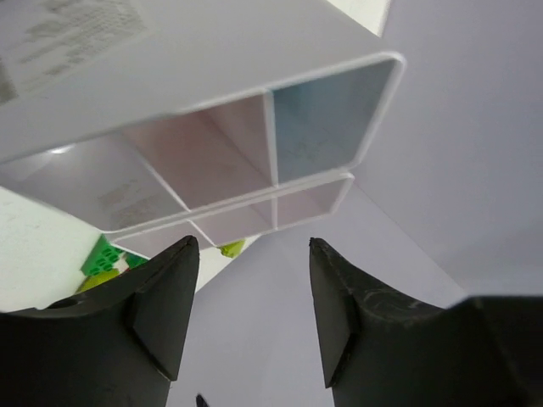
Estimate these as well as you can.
measured depth of point x=199, y=354: 79 centimeters
point x=430, y=296 depth from viewpoint: 77 centimeters
distance from point x=361, y=214 to point x=229, y=349: 46 centimeters
